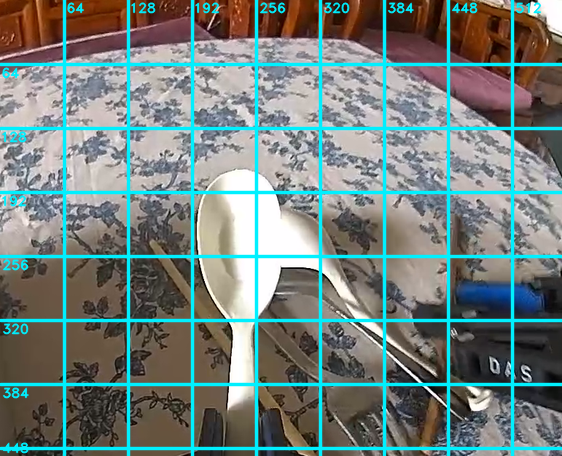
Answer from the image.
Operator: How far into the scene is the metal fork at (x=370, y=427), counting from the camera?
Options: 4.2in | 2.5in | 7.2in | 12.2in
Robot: 7.2in
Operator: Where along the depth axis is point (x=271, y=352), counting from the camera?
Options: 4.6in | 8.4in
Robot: 8.4in
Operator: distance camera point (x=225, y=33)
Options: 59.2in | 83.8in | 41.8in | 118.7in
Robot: 41.8in
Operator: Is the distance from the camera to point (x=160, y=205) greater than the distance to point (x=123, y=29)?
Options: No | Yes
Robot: No
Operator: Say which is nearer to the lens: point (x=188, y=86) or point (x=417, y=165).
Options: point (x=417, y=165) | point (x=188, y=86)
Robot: point (x=417, y=165)
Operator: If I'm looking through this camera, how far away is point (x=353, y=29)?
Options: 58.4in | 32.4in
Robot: 32.4in
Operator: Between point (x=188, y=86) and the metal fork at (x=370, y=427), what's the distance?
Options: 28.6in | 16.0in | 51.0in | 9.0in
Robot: 16.0in
